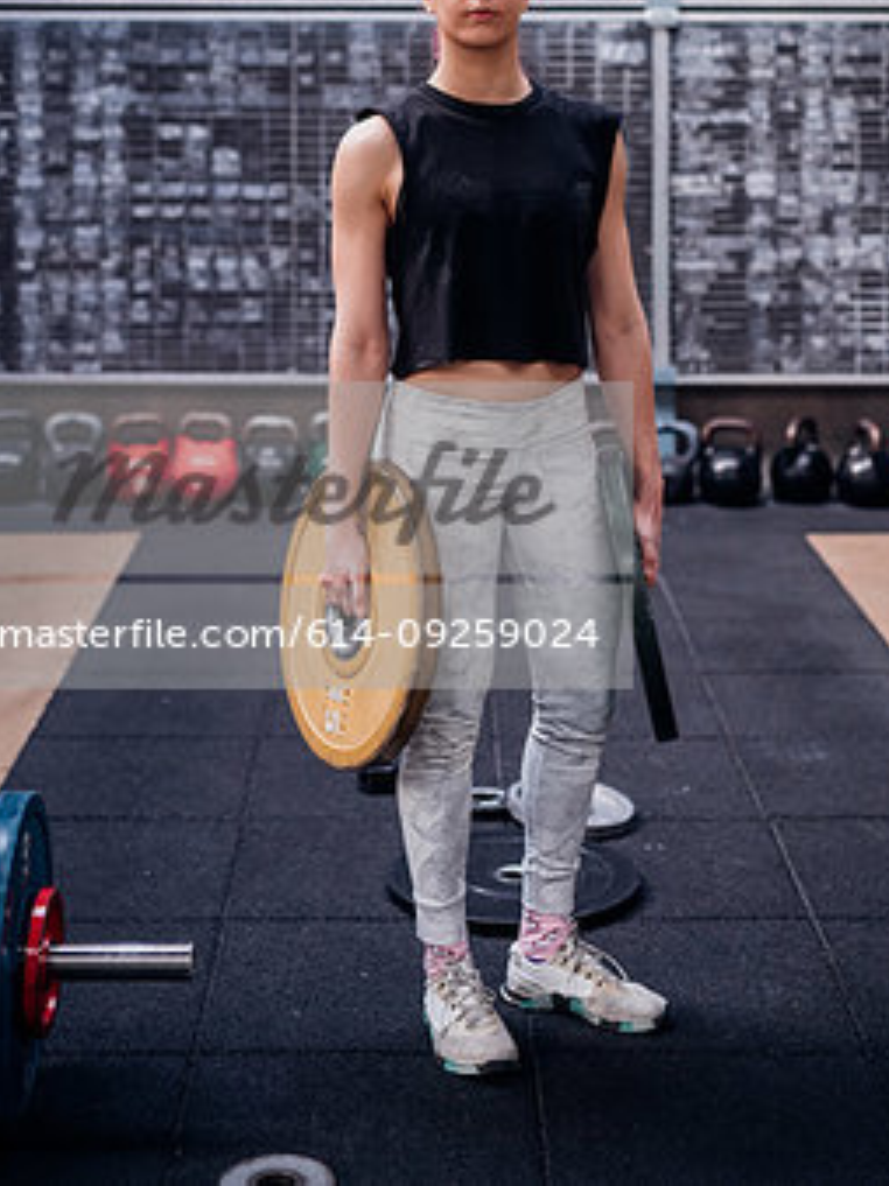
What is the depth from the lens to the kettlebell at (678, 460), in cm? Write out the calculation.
Edge pixels: (676, 418), (683, 504)
Physical size across the view ~ 27.0 cm
Apparent size = sqrt((683 - 676)**2 + (504 - 418)**2) = 86 px
Focal length ~ 1710 px
Depth = focal length * physical size / apparent size = 1710 * 27.0 / 86 = 536.9 cm
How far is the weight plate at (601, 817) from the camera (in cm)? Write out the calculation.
Edge pixels: (506, 809), (635, 809)
Physical size across the view ~ 21.2 cm
Apparent size = 635 - 506 = 129 px
Depth = focal length * physical size / apparent size = 1710 * 21.2 / 129 = 281.0 cm
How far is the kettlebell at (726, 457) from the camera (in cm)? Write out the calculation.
Edge pixels: (730, 418), (730, 507)
Physical size across the view ~ 27.6 cm
Apparent size = 507 - 418 = 89 px
Depth = focal length * physical size / apparent size = 1710 * 27.6 / 89 = 530.3 cm
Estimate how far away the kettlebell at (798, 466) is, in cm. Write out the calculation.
Edge pixels: (801, 416), (801, 505)
Physical size across the view ~ 27.7 cm
Apparent size = 505 - 416 = 89 px
Depth = focal length * physical size / apparent size = 1710 * 27.7 / 89 = 532.2 cm
